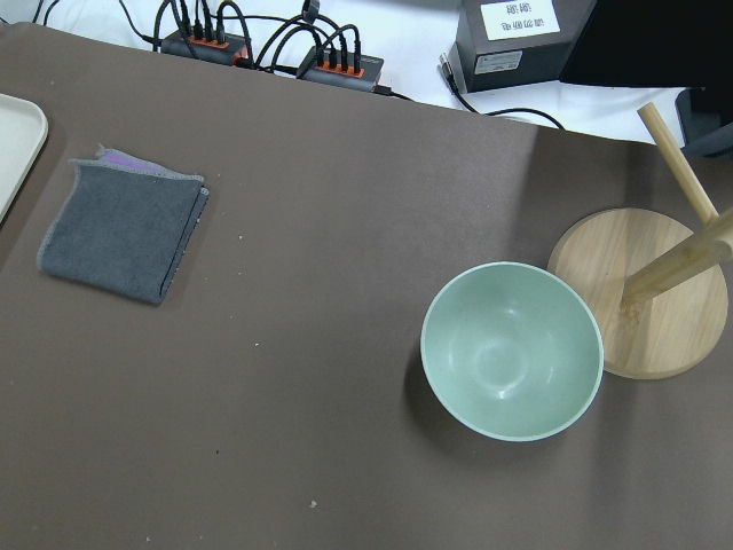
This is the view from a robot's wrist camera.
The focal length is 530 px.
What distance is the surface at 72,324 from the camera at? I need it in mm. I'd say 471mm.
I want to know how far the surface at 465,173 is from the camera. I need it in mm. Roughly 500mm.
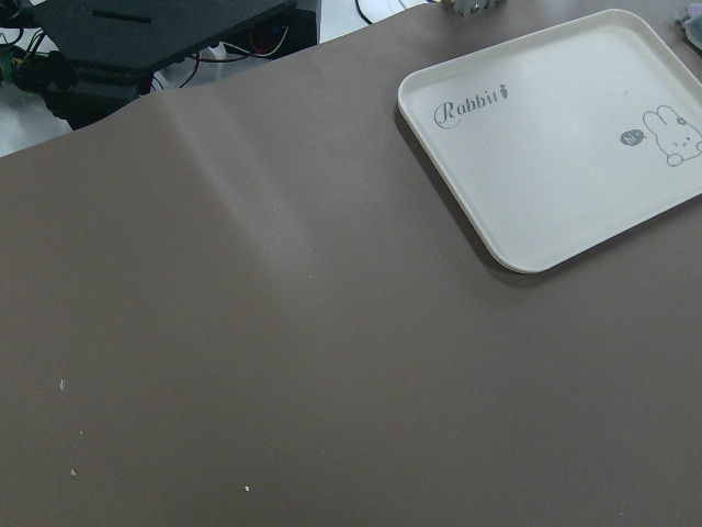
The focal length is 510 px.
What distance is the surface at 193,270 from the camera at? I need it in mm. I'd say 396mm.
I want to know how far the surface at 578,361 is from the camera. I need it in mm. Roughly 401mm.
